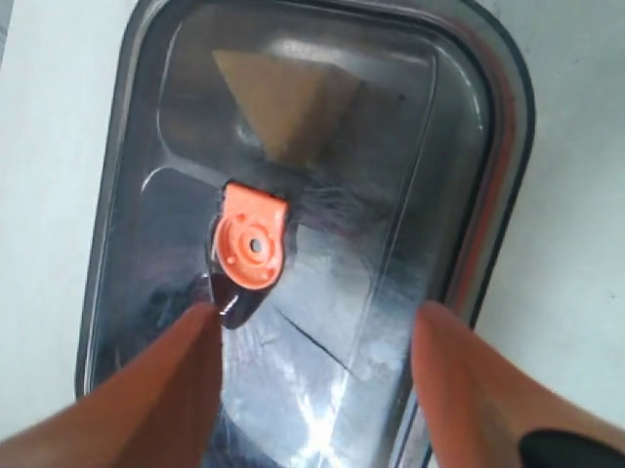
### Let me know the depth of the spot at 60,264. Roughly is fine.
Approximately 39 centimeters.

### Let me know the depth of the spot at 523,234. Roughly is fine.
Approximately 19 centimeters.

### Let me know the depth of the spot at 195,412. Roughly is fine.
Approximately 10 centimeters.

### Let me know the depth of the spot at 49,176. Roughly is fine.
Approximately 39 centimeters.

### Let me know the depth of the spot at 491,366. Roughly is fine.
Approximately 9 centimeters.

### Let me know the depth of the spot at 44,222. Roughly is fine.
Approximately 40 centimeters.

